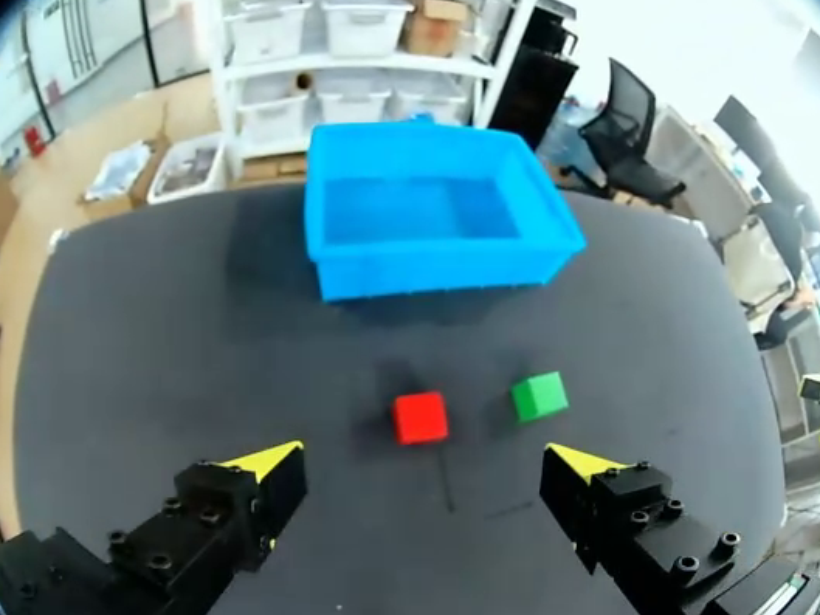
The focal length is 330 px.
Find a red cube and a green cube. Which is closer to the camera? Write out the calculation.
Red cube: at (420, 414), depth ≈ 21.2 cm
Green cube: at (538, 397), depth ≈ 23.5 cm
Depths: 21.2 < 23.5
Closer: red cube
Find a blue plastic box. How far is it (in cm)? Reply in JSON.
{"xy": [417, 205], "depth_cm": 32.8}
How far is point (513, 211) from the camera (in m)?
0.348
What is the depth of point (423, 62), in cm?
93.4
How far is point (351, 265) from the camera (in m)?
0.225
